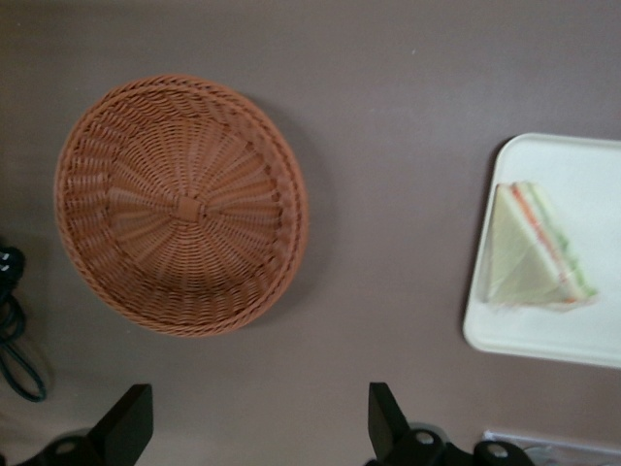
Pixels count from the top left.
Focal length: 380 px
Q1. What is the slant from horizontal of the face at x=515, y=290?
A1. ~13°

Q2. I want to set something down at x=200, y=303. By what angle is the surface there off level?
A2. ~52°

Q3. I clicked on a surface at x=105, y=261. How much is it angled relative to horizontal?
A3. ~56°

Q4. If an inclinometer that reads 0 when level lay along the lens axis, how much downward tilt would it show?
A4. ~78°

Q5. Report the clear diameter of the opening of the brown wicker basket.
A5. ~271mm

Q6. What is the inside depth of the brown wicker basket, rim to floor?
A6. ~43mm

